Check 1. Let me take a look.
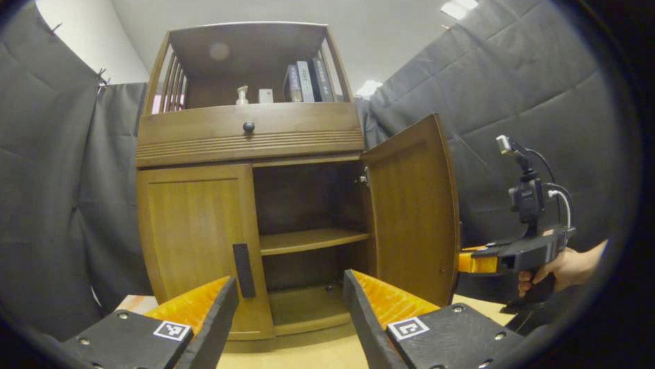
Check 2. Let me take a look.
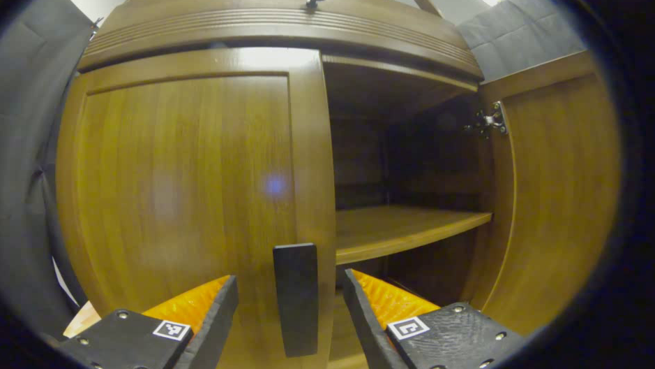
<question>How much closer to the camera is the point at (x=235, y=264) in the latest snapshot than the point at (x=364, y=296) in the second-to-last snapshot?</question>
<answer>4.9 cm</answer>
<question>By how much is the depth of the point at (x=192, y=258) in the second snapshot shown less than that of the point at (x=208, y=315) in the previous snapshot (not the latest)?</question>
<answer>2.3 cm</answer>
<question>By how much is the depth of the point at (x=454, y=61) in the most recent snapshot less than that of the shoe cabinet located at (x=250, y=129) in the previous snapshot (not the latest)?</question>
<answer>8.6 cm</answer>
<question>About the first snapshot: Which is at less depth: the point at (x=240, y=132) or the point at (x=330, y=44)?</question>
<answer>the point at (x=240, y=132)</answer>
